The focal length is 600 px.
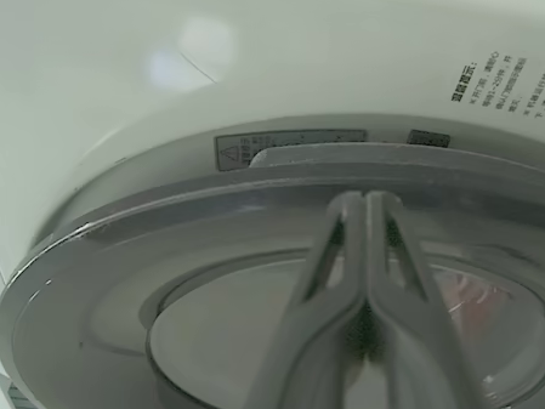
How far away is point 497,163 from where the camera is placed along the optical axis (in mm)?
220

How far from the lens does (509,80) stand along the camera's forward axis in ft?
0.69

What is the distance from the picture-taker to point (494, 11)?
0.19 meters

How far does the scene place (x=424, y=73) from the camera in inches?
8.36

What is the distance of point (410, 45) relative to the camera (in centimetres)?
20.4

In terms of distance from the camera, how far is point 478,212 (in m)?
0.22

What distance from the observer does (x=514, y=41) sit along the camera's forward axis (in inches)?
7.78
